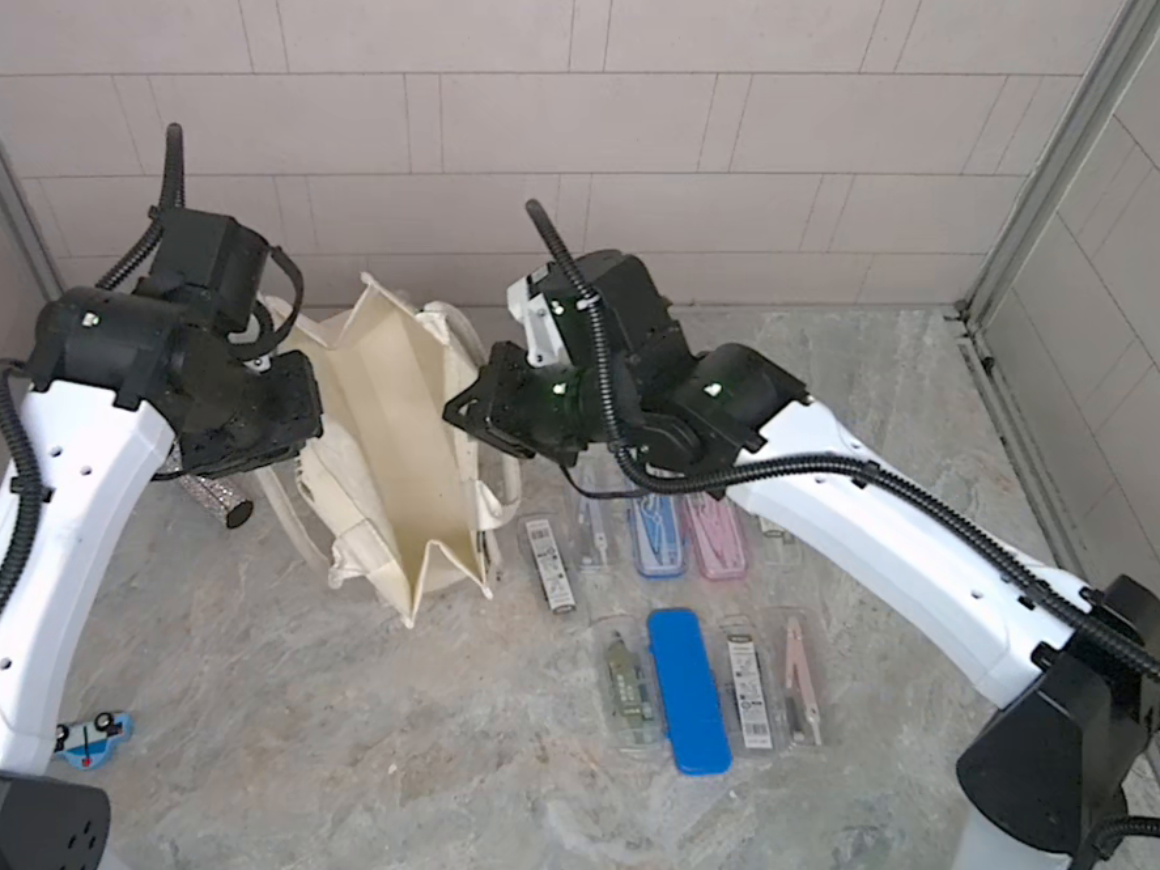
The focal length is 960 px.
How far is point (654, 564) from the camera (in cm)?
97.4
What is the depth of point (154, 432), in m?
0.49
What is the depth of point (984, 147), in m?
1.06
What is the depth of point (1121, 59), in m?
0.95
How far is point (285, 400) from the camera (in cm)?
65.7
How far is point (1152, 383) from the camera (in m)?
0.94
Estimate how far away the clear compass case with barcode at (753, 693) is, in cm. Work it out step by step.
True size ≈ 11.0 cm
Endpoints: (753, 632), (753, 754)
Apparent size = 754 - 632 = 122 px
Depth = focal length · true size / apparent size = 960 · 11.0 / 122 = 86.6 cm
